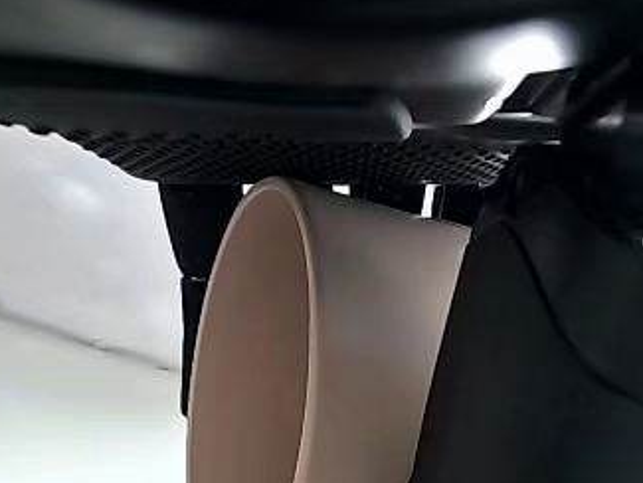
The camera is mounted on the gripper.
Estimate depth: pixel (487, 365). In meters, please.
0.070 meters
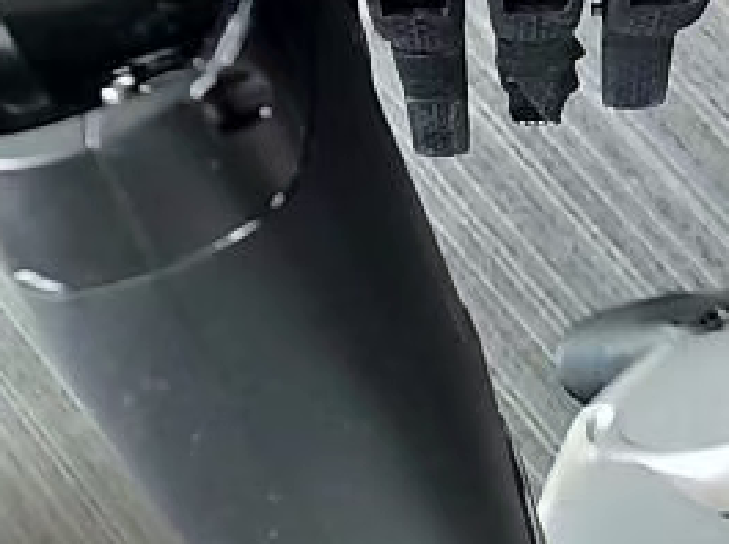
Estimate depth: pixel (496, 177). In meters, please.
0.583 meters
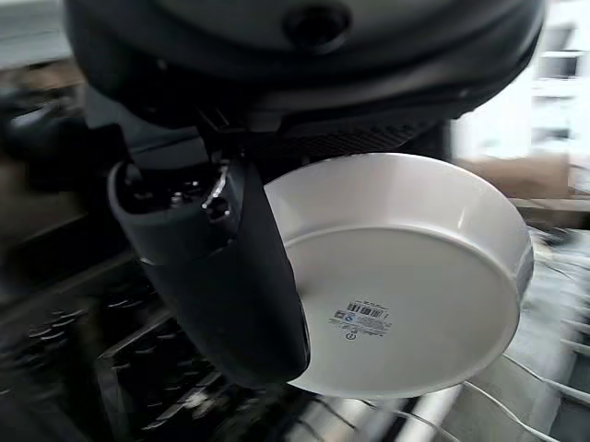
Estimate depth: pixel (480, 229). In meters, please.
0.096 meters
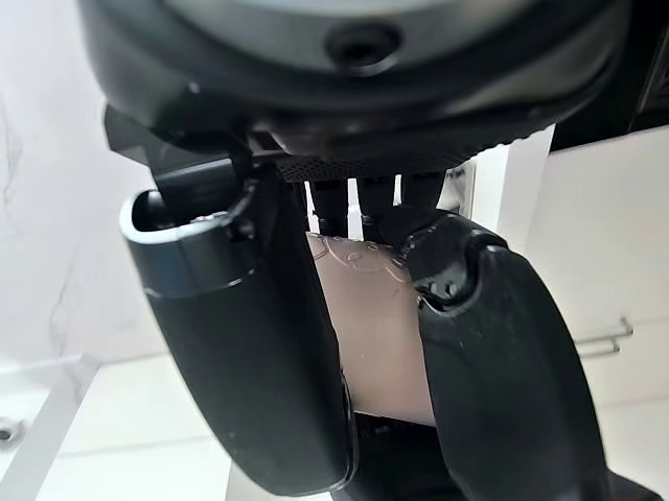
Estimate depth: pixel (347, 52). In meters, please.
0.045 meters
